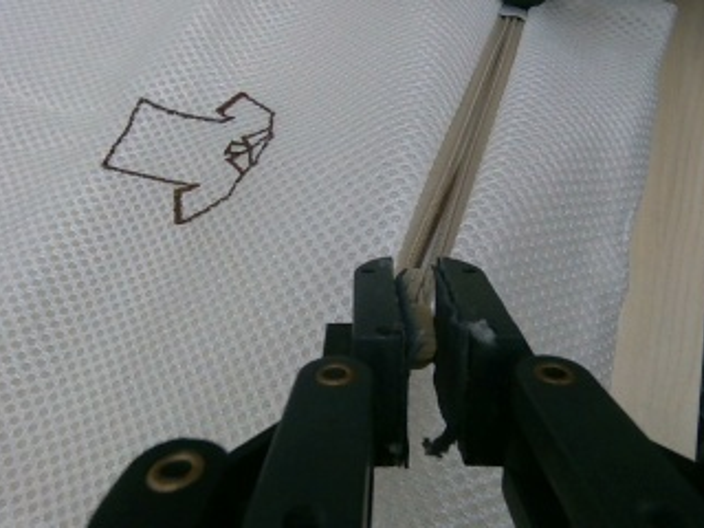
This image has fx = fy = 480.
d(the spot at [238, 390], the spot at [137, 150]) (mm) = 107
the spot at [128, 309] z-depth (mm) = 169
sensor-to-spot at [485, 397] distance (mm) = 77
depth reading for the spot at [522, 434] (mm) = 70
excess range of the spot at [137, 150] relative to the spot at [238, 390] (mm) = 38
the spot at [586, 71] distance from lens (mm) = 206
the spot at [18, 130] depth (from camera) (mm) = 200
